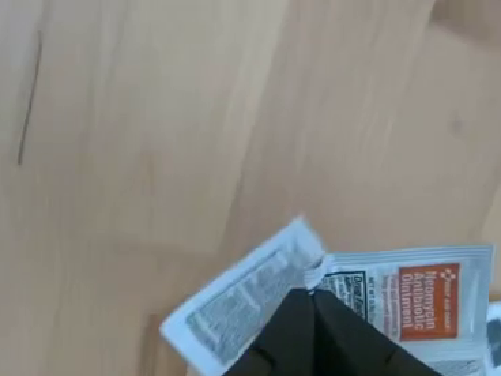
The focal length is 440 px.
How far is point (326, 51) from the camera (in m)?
0.143
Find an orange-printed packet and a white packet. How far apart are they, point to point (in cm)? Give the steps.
Orange-printed packet: pixel (414, 290), depth ≈ 16.4 cm
White packet: pixel (211, 327), depth ≈ 15.2 cm
Difference across the image ≈ 7.4 cm
Depth difference = 16.4 - 15.2 = 1.2 cm
Total distance = sqrt(difference across the image^2 + depth difference^2) = sqrt(7.4^2 + 1.2^2) = 7.5 cm
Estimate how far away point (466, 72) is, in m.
0.153
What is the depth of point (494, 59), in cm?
15.4
